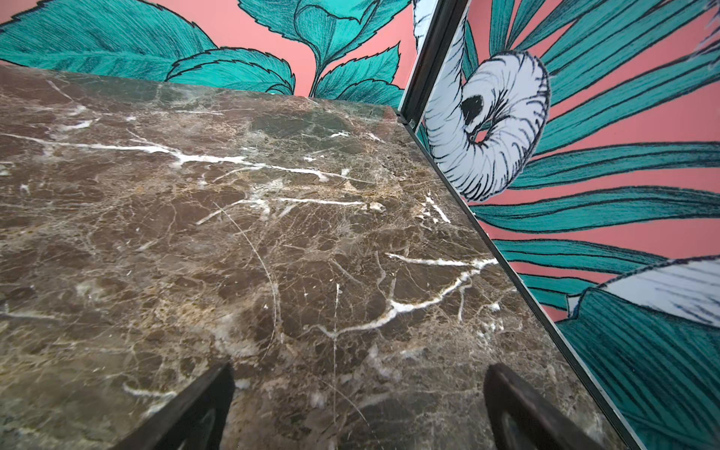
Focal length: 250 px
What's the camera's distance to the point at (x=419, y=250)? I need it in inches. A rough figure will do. 9
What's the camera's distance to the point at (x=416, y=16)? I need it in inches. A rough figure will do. 15
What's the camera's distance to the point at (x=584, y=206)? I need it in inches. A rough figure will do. 10
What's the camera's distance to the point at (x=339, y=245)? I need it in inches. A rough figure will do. 9
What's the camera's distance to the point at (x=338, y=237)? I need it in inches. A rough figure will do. 9
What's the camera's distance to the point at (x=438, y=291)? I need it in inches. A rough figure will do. 8
